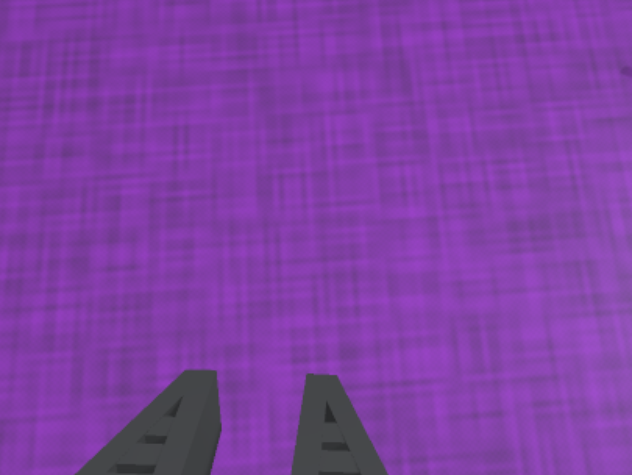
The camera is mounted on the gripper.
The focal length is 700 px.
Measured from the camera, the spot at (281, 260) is 18.9 cm away.
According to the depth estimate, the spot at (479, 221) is 18.8 cm from the camera.
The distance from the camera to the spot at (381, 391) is 17.7 cm.
